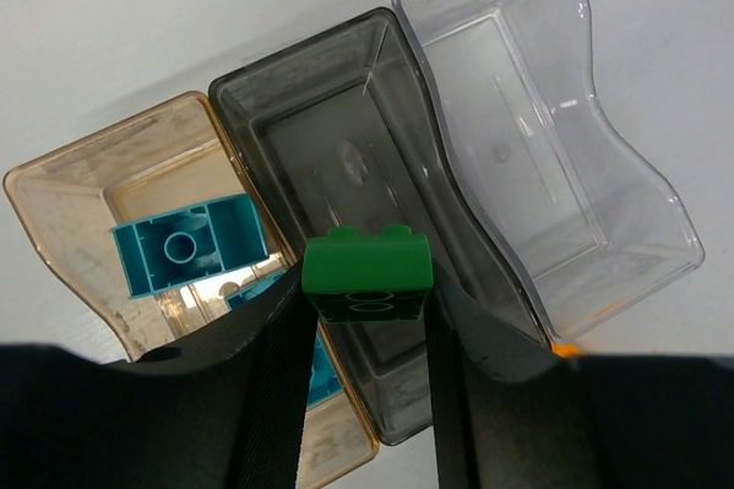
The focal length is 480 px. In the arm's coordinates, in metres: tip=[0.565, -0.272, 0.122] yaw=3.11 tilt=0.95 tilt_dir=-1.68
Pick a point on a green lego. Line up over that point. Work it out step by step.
Green lego: pixel (368, 271)
Where the gripper would land: (371, 265)
Offset right in the picture ≈ -0.003 m
Offset up in the picture ≈ 0.000 m
Picture right, in the arm's axes = (cos(yaw), sin(yaw)) = (cos(3.11), sin(3.11)) = (-1.000, 0.032)
Picture up, in the arm's axes = (-sin(yaw), cos(yaw)) = (-0.032, -1.000)
Move = offset right * picture right + offset up * picture up = -0.003 * (-1.000, 0.032) + 0.000 * (-0.032, -1.000) = (0.003, 0.000) m
Target = tip + move = (0.565, -0.272) + (0.003, 0.000) = (0.568, -0.272) m
Length of the move = sqrt(0.003^2 + 0.000^2) = 0.003 m
Lined up already (within 0.02 m)? 0.003 < 0.02, so yes
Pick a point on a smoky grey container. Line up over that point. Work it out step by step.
Smoky grey container: pixel (324, 139)
Where the gripper would land: (371, 265)
Offset right in the picture ≈ -0.018 m
Offset up in the picture ≈ 0.059 m
Picture right, in the arm's axes = (cos(yaw), sin(yaw)) = (cos(3.11), sin(3.11)) = (-1.000, 0.032)
Picture up, in the arm's axes = (-sin(yaw), cos(yaw)) = (-0.032, -1.000)
Move = offset right * picture right + offset up * picture up = -0.018 * (-1.000, 0.032) + 0.059 * (-0.032, -1.000) = (0.016, -0.060) m
Target = tip + move = (0.565, -0.272) + (0.016, -0.060) = (0.581, -0.332) m
Length of the move = sqrt(0.016^2 + (-0.060)^2) = 0.062 m
Lined up already (within 0.02 m)? 0.062 >= 0.02, so no
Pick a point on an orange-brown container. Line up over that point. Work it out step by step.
Orange-brown container: pixel (86, 218)
Where the gripper would land: (371, 265)
Offset right in the picture ≈ -0.123 m
Offset up in the picture ≈ 0.015 m
Picture right, in the arm's axes = (cos(yaw), sin(yaw)) = (cos(3.11), sin(3.11)) = (-1.000, 0.032)
Picture up, in the arm's axes = (-sin(yaw), cos(yaw)) = (-0.032, -1.000)
Move = offset right * picture right + offset up * picture up = -0.123 * (-1.000, 0.032) + 0.015 * (-0.032, -1.000) = (0.123, -0.019) m
Target = tip + move = (0.565, -0.272) + (0.123, -0.019) = (0.688, -0.291) m
Length of the move = sqrt(0.123^2 + (-0.019)^2) = 0.124 m
Lined up already (within 0.02 m)? 0.124 >= 0.02, so no
